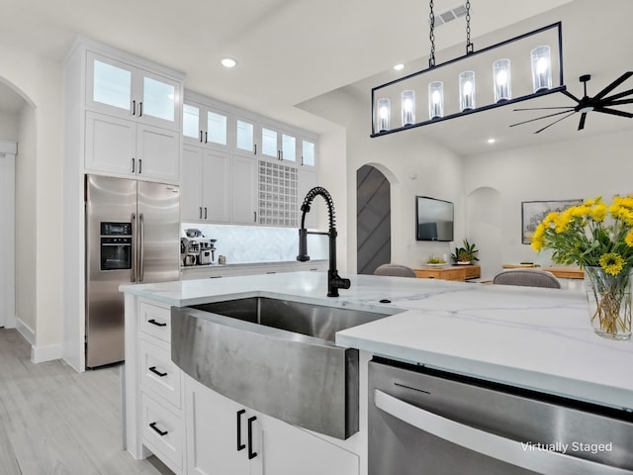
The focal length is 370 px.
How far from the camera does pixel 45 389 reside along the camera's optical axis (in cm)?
281

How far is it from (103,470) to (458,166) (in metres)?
8.09

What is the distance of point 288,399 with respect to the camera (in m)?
0.98

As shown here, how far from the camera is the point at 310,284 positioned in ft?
6.63

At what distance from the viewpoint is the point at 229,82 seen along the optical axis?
13.0 ft

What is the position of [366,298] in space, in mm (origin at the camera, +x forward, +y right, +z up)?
(1496, 204, -249)

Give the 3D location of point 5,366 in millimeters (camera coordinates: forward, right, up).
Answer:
(3328, -2831, -1175)

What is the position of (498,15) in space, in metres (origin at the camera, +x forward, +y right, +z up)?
(2.78, 1.39, 1.69)

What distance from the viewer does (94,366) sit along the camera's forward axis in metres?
3.21

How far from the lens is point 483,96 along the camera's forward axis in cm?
500

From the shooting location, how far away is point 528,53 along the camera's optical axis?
3873 millimetres

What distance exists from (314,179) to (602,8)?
3628 mm

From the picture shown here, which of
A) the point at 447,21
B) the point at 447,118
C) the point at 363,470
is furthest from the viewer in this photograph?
the point at 447,21

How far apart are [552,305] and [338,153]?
170 inches

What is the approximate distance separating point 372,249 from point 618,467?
21.1 ft

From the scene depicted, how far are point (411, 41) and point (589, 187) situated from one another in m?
5.67

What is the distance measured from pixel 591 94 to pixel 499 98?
162 inches

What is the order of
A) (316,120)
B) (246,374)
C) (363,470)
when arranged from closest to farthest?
(363,470), (246,374), (316,120)

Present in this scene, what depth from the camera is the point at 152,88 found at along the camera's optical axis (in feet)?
11.8

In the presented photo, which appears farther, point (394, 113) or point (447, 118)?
point (394, 113)

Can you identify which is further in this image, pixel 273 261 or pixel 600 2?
pixel 273 261

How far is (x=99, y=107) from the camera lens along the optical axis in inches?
127

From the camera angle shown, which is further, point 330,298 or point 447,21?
point 447,21
